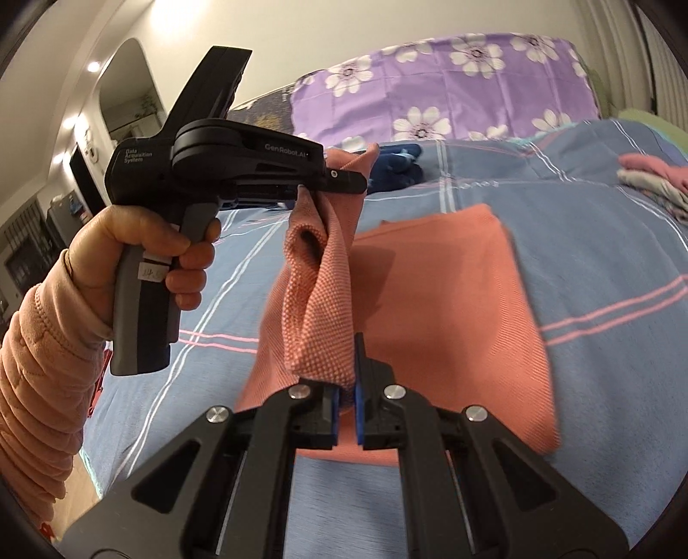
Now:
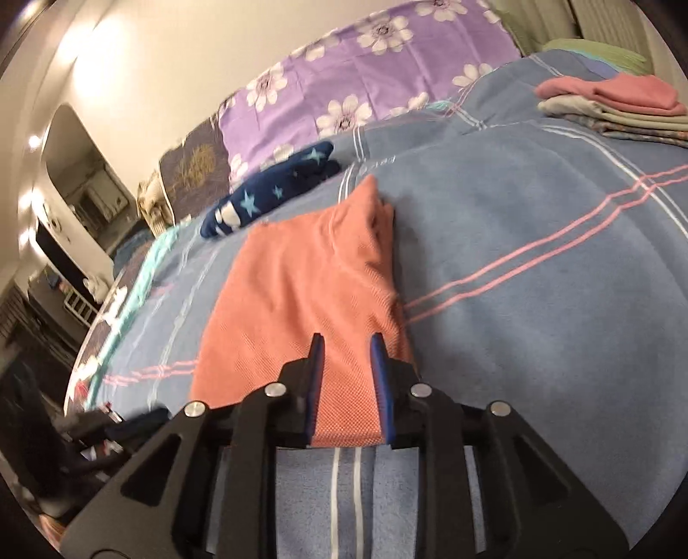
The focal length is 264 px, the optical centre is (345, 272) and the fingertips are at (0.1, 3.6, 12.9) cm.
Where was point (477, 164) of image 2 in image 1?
[582, 214]
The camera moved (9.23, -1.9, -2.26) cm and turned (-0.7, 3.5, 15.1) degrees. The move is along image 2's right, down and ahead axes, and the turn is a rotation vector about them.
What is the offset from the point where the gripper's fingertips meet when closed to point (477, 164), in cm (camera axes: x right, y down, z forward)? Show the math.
In image 1: (582, 214)
Lens distortion: too large to triangulate
Estimated depth ~ 24.4 cm
Right of the camera ~ 14.5 cm
Down from the camera ~ -11.9 cm
Offset = (right, down, depth) - fingertips = (14.5, -11.9, 24.4) - (0.1, 3.6, 12.9) = (14.4, -15.5, 11.5) cm
If I closed now, would that point be between the fingertips? no
